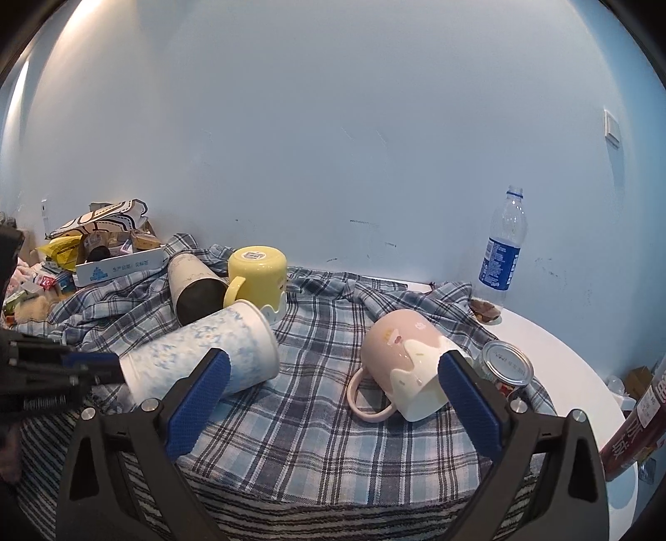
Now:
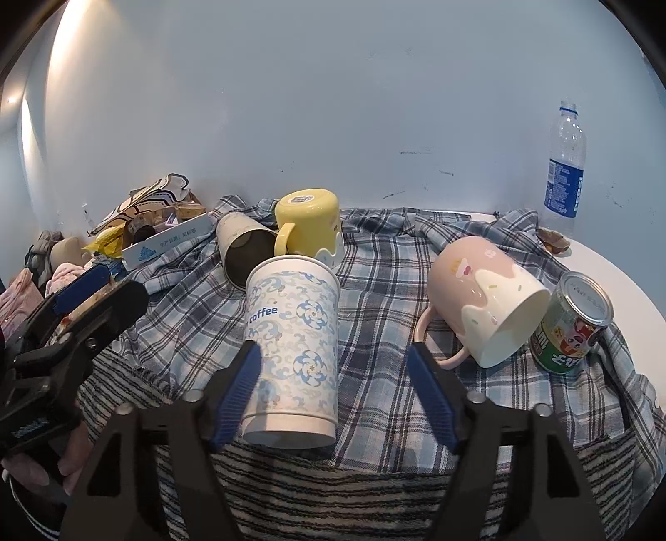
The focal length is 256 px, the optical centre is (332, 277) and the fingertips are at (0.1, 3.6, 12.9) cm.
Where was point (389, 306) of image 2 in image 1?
[325, 364]
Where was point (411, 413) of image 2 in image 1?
[344, 458]
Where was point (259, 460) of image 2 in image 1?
[209, 492]
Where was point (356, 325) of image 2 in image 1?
[294, 379]
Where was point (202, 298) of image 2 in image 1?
[149, 333]
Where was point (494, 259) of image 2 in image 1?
[423, 331]
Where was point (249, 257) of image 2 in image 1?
[198, 301]
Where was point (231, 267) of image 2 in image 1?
[182, 309]
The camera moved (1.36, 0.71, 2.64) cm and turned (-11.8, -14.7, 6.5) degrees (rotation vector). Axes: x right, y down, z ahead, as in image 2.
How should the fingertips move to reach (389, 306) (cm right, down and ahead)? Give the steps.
Same point in image 1: (325, 364)
Lens distortion: small
Without the rotation = (325, 364) rotated by (11.8, 14.7, -6.5) degrees = (397, 306)
Shift in x = 397 - 389 = 8 px, too small to triangulate
Depth by eye ≈ 25.2 cm
Right of the camera ≈ 5.8 cm
Down from the camera ≈ 2.8 cm
From the fingertips = (right, down, depth) - fingertips = (5.8, 2.8, 25.2) - (0.1, 3.6, 12.9) = (5.7, -0.8, 12.3) cm
Between the fingers? no
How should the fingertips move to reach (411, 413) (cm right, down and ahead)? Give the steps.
Same point in image 1: (344, 458)
Lens distortion: too large to triangulate
Depth by eye ≈ 16.3 cm
Right of the camera ≈ 5.9 cm
Down from the camera ≈ 10.0 cm
From the fingertips = (right, down, depth) - fingertips = (5.9, 10.0, 16.3) - (0.1, 3.6, 12.9) = (5.8, 6.4, 3.4) cm
Between the fingers? no
